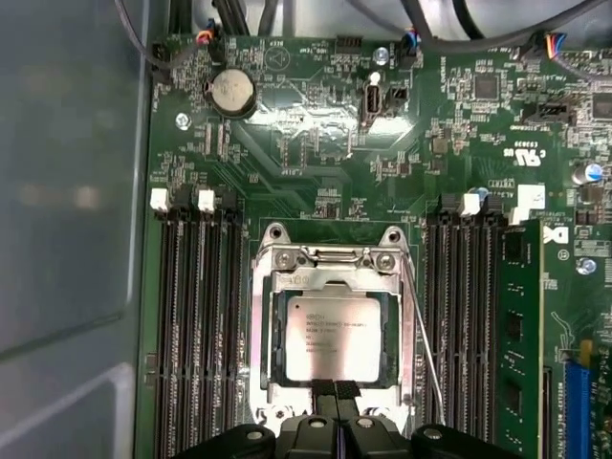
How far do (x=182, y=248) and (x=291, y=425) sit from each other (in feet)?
0.322

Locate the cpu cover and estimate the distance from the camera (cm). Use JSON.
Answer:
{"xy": [331, 279], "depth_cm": 17.1}

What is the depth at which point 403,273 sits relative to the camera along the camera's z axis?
17.5cm

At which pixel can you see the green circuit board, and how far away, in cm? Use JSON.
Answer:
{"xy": [316, 142], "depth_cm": 18.2}

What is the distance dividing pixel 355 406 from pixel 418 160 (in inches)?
4.53

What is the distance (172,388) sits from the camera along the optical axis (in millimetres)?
174

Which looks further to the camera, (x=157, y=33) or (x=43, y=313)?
(x=157, y=33)

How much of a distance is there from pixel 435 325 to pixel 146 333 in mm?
135

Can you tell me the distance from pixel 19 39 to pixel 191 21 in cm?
11.7

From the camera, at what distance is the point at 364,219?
0.590 ft

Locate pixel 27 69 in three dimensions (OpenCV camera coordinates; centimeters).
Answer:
(-7.9, -4.7, 10.6)

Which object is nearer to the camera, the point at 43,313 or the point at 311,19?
the point at 43,313

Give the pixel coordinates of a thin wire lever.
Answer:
(425, 339)

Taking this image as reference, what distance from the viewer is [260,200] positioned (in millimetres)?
180

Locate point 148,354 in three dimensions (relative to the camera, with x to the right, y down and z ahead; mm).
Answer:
(-73, 56, 175)

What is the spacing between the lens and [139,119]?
17.6 centimetres

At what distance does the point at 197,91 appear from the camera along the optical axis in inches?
7.19

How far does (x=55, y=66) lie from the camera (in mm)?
118

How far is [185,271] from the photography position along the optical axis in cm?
17.5

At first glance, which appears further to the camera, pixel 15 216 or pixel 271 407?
pixel 271 407
